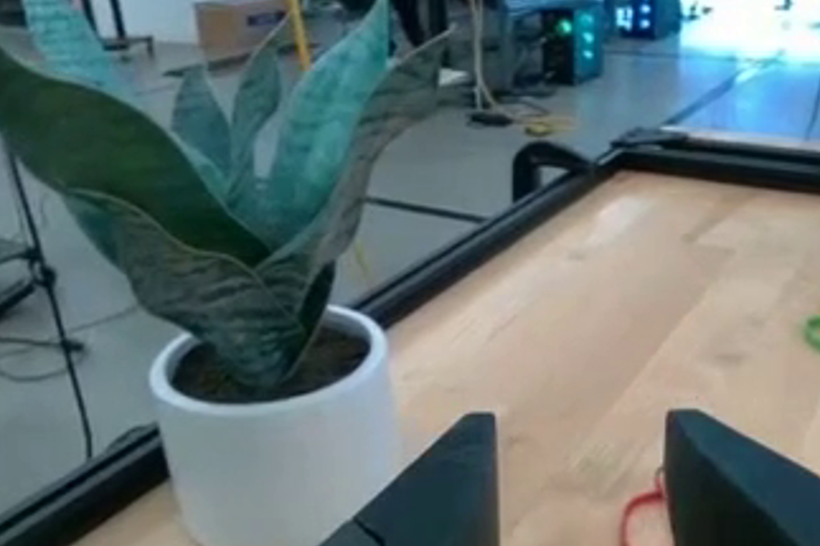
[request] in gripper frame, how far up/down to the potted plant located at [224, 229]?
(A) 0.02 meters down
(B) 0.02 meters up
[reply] (A)
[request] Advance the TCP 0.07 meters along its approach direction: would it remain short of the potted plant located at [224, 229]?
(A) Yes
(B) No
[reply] (A)
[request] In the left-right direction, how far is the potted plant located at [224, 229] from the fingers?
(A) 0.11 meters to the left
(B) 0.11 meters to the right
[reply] (A)
